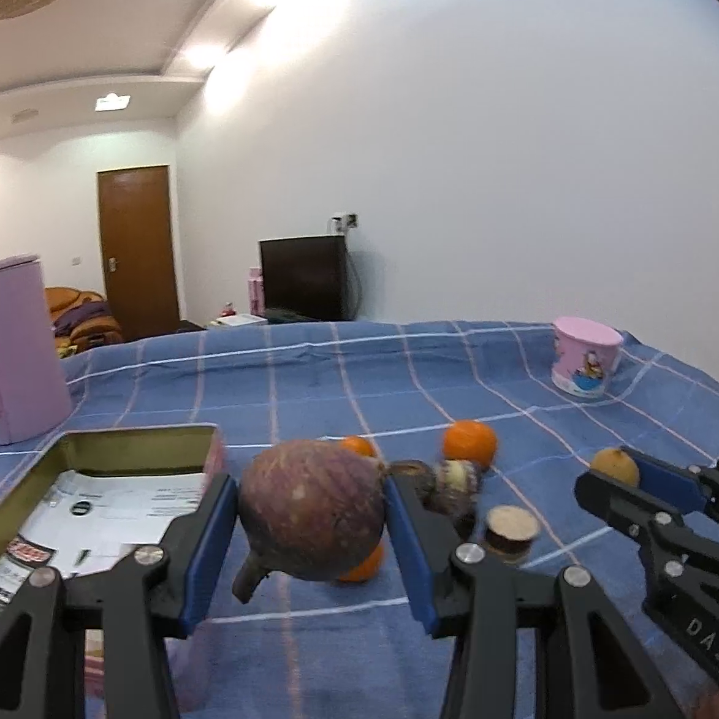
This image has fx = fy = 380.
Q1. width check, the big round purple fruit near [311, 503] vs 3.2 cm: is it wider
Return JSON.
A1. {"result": true}

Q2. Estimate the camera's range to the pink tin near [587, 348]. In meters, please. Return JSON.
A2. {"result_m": 0.368}

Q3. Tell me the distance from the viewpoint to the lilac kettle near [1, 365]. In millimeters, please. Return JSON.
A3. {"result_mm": 320}

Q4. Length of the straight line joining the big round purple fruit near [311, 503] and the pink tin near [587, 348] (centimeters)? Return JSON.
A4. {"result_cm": 44.3}

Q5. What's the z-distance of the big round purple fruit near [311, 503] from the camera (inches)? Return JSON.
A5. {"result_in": 3.9}

